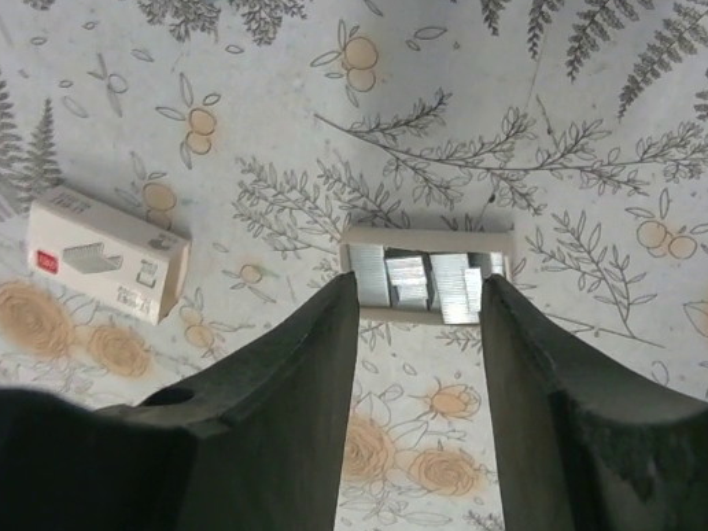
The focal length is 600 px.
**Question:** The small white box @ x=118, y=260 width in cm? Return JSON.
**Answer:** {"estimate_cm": 3.4}

